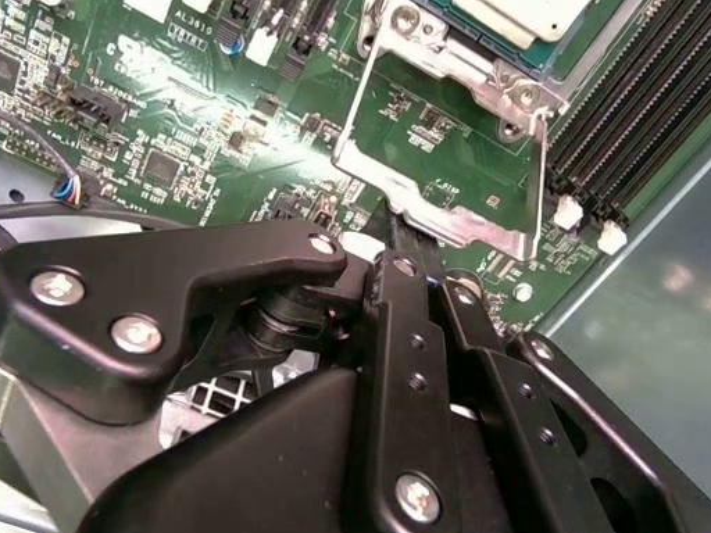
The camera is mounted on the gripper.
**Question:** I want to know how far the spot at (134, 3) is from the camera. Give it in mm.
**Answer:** 169

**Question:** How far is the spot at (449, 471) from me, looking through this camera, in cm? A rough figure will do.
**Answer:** 7

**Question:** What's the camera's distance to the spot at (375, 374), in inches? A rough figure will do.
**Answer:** 3

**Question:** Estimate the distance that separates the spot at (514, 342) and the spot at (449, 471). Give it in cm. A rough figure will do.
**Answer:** 6

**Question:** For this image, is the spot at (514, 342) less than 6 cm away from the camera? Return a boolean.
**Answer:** False

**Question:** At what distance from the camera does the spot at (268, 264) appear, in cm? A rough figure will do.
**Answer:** 10

